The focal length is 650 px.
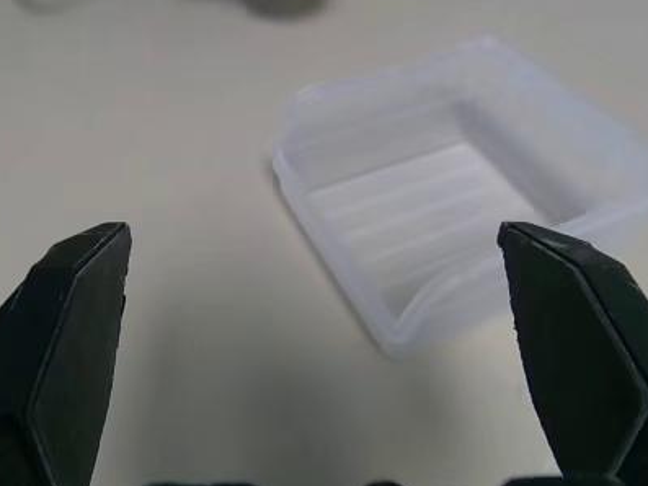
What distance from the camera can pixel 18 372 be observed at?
79mm

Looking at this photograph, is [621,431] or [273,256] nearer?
[621,431]

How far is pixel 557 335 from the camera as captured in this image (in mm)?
105

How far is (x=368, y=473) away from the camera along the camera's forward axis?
0.185 m

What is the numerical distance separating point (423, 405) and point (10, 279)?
14.4cm

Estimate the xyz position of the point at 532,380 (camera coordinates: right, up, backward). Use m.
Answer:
(0.035, -0.023, -0.112)

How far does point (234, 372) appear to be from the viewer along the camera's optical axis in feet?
0.674

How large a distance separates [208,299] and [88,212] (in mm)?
62

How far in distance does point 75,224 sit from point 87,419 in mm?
158

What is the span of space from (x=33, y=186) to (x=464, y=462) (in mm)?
188

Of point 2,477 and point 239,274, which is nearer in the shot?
point 2,477

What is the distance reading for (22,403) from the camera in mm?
75

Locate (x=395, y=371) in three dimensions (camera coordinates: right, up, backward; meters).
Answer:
(0.022, -0.040, -0.208)

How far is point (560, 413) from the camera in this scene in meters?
0.102

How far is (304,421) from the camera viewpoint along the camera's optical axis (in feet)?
0.640

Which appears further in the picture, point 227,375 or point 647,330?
point 227,375

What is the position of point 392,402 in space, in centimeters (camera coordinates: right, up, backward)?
(2.0, -4.8, -20.1)

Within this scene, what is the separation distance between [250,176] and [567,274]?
0.585 ft

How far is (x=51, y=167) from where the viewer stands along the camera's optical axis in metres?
0.258

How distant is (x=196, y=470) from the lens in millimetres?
184

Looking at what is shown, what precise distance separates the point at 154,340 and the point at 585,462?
0.149 metres
